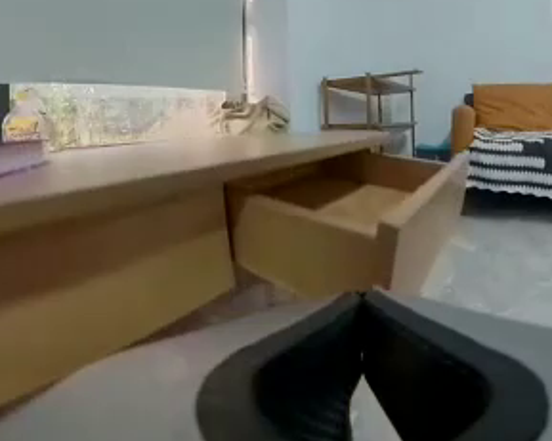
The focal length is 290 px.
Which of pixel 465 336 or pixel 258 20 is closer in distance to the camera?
pixel 465 336

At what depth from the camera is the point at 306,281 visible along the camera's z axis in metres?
0.245

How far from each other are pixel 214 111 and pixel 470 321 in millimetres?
1149

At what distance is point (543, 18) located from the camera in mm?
952

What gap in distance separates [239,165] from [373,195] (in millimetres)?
304

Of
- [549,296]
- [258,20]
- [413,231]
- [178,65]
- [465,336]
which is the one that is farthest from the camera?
[258,20]

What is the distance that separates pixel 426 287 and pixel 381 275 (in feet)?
2.251

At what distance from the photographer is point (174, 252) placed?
251mm

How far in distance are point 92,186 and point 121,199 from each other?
0.77 inches

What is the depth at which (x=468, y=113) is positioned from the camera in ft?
3.338

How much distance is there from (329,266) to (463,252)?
35.31 inches

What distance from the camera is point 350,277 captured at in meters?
0.210

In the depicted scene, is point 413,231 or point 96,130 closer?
point 413,231

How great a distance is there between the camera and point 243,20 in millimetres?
1092

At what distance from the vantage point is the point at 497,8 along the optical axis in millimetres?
1107

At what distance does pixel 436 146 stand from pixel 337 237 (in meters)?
1.785

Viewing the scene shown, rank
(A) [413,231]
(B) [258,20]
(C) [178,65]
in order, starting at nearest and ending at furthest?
(A) [413,231] < (C) [178,65] < (B) [258,20]

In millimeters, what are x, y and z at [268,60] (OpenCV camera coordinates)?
(-60, -671, 1109)

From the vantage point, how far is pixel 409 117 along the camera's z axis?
167.1 cm

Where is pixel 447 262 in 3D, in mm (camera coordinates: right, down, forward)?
(551, 163, 848)

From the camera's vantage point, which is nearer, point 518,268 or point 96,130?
point 518,268

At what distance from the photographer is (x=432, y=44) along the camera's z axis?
1.452m

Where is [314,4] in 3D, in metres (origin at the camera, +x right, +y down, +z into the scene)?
(0.131, -1.007, 1.102)
